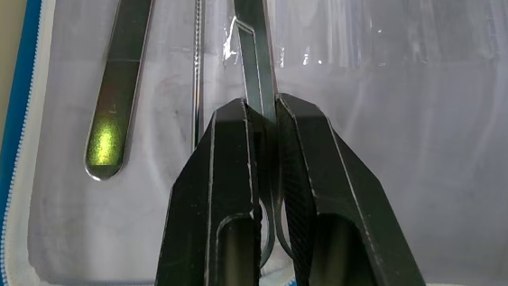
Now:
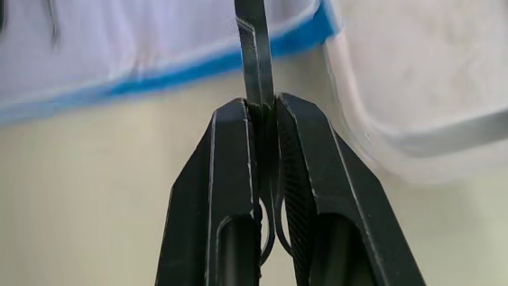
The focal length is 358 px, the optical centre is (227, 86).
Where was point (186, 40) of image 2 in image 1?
hidden
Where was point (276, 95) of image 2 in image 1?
on the gripper
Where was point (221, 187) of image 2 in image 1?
on the gripper
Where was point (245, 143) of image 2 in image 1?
on the gripper
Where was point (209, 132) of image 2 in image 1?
on the gripper
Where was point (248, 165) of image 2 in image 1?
on the gripper
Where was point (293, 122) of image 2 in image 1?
on the gripper
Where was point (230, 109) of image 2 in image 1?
on the gripper
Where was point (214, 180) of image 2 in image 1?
on the gripper
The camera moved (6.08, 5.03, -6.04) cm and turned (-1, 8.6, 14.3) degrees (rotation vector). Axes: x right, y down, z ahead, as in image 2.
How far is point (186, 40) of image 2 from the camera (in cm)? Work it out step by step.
Same point in image 1: hidden, so can't triangulate
Depth by eye ≈ 17.9 cm
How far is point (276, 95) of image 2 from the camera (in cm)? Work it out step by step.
Same point in image 1: it moves with the camera, so can't triangulate
Depth by eye ≈ 9.6 cm
